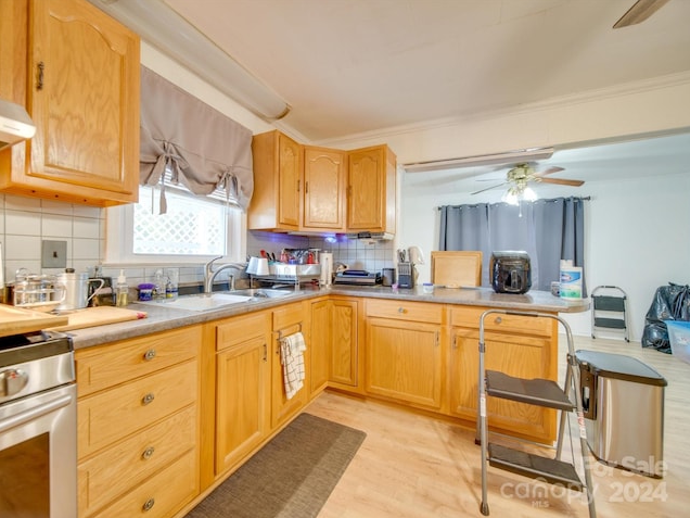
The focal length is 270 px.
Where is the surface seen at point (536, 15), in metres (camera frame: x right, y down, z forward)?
(1.00, -1.27, 1.43)

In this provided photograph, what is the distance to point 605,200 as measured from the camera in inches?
159

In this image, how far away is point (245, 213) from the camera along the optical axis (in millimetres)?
2291

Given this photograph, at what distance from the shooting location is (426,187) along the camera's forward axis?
172 inches

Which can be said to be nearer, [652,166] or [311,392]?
[311,392]

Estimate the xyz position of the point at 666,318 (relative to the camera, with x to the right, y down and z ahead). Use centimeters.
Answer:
(422, 78, 357)

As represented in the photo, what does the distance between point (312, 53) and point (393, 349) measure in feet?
6.79

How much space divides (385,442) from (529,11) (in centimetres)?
254

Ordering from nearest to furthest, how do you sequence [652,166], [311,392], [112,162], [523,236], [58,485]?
1. [58,485]
2. [112,162]
3. [311,392]
4. [652,166]
5. [523,236]

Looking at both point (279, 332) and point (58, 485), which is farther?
point (279, 332)

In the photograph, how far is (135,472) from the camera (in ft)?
3.18

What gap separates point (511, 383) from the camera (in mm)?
1414

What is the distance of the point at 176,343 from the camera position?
110 cm

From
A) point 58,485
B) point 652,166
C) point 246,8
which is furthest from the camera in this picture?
point 652,166

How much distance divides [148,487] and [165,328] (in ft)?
1.92

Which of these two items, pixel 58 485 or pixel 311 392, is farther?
pixel 311 392

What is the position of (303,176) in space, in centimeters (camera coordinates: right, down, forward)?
(-37, -73, 241)

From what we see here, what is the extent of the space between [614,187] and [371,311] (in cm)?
445

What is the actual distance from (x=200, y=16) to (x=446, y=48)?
55.7 inches

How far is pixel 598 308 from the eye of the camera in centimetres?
405

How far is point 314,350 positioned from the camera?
206 cm

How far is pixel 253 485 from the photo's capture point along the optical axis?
1360 mm

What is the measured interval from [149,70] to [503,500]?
2.92 m
